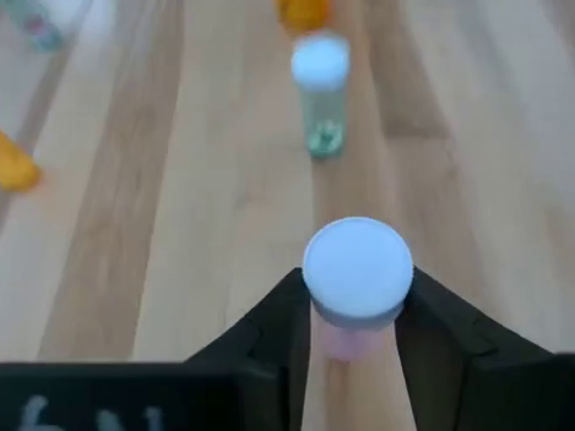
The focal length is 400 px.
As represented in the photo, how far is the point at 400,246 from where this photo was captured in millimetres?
99

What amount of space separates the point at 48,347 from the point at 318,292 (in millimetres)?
166

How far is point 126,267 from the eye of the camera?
8.46 inches

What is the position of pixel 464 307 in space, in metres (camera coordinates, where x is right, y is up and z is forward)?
(0.035, -0.018, 0.077)

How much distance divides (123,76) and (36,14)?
0.282ft

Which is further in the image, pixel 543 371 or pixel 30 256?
pixel 30 256

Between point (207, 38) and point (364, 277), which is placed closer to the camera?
point (364, 277)

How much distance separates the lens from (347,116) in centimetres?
24.9

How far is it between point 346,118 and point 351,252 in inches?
6.48

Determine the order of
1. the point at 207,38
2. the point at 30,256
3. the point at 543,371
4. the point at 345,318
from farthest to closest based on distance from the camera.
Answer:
1. the point at 207,38
2. the point at 30,256
3. the point at 345,318
4. the point at 543,371

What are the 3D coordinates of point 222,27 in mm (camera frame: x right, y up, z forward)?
(-50, 146, 311)

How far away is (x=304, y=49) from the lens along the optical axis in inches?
7.55

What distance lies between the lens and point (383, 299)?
0.306ft

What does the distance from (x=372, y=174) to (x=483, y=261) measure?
0.075m

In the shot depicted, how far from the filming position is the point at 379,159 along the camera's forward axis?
22.9 centimetres

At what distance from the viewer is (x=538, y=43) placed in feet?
0.853

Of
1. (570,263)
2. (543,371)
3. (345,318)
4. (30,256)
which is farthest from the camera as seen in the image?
(30,256)

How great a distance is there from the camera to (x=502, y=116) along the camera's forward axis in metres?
0.233

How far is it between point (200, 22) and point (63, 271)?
8.39 inches

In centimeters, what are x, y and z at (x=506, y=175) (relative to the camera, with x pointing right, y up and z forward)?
(12.1, 2.2, 21.2)

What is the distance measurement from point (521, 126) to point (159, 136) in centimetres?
22.3

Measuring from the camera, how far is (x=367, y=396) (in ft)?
0.552
